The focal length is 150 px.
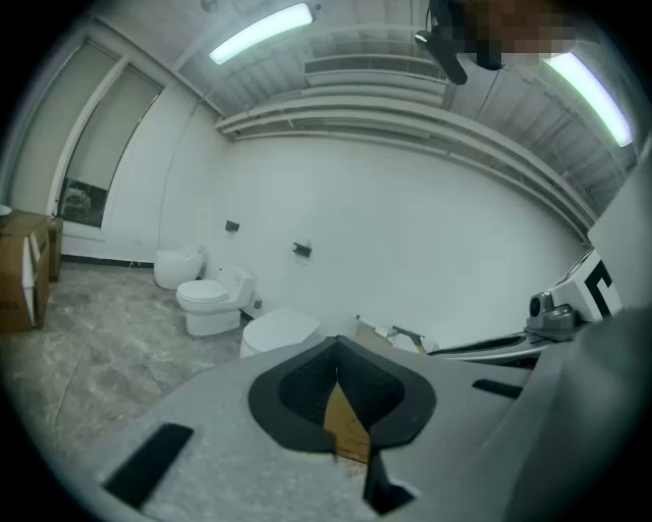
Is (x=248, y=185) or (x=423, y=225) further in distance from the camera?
(x=248, y=185)

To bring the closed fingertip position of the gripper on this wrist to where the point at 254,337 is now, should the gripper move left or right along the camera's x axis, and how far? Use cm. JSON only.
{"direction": "left", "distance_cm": 49.2}

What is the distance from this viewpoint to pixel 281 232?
5.460ft

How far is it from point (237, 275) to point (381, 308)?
144.1 centimetres

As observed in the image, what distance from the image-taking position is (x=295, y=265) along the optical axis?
5.207 ft

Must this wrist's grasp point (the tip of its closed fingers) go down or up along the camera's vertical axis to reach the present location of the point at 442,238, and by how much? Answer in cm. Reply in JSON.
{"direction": "up", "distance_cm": 27.0}

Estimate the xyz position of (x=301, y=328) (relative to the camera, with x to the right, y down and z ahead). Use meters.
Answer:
(-0.245, 0.530, 1.141)

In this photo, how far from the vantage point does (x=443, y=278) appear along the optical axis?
1213 millimetres

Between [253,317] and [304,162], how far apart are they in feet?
6.51

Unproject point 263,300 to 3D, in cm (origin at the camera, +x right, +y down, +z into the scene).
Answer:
(-79.3, 44.7, 165.9)

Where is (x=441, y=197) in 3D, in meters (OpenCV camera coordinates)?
(1.066, -0.628, 1.257)

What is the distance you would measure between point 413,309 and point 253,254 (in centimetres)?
182.8

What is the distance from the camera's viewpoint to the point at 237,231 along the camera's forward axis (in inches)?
72.84

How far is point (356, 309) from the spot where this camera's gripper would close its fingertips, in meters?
1.36

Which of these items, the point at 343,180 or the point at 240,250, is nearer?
the point at 343,180

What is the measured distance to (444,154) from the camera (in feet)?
3.87

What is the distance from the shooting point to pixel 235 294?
1.37 meters

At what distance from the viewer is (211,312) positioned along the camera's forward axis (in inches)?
45.66

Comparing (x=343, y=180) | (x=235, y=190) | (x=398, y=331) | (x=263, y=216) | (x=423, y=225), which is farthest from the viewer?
(x=235, y=190)

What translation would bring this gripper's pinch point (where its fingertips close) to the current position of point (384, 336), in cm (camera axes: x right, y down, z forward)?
(40.3, 54.3, 100.1)

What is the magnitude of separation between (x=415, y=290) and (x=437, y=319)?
35.8 cm

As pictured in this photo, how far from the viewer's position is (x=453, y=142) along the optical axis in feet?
3.70

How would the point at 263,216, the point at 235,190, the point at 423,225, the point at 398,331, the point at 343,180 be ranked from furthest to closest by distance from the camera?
the point at 235,190
the point at 263,216
the point at 343,180
the point at 423,225
the point at 398,331

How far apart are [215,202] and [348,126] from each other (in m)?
2.27

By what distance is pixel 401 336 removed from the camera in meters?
1.11

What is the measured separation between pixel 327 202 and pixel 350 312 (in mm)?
1132

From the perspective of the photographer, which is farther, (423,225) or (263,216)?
(263,216)
